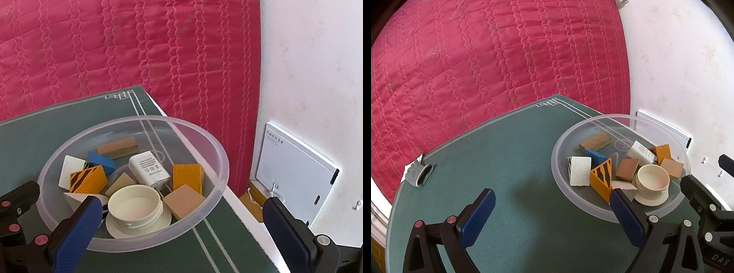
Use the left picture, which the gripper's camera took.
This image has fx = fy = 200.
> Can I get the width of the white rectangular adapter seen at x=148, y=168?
33 mm
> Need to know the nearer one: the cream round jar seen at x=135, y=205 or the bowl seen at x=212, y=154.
The cream round jar
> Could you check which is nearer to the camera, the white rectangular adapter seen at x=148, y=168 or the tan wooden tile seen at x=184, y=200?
The tan wooden tile
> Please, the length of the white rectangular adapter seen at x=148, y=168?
48 mm
